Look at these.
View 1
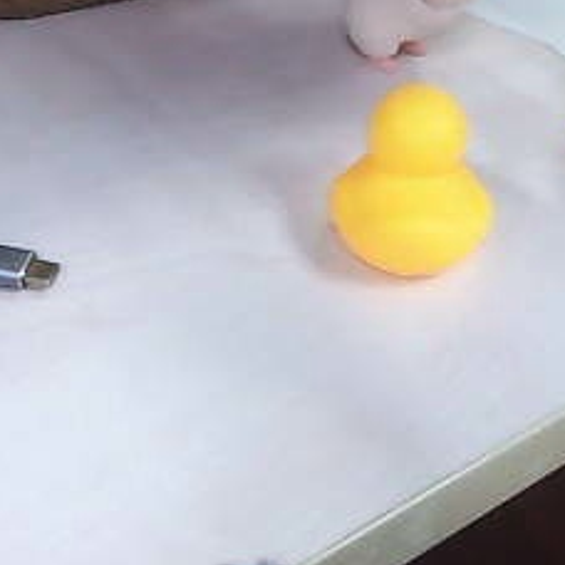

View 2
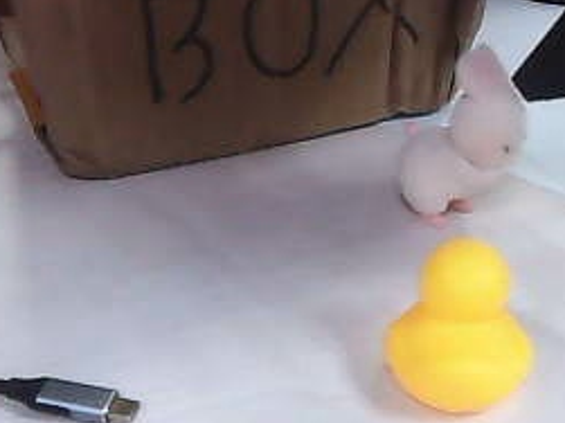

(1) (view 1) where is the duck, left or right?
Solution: right
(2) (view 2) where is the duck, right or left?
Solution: right
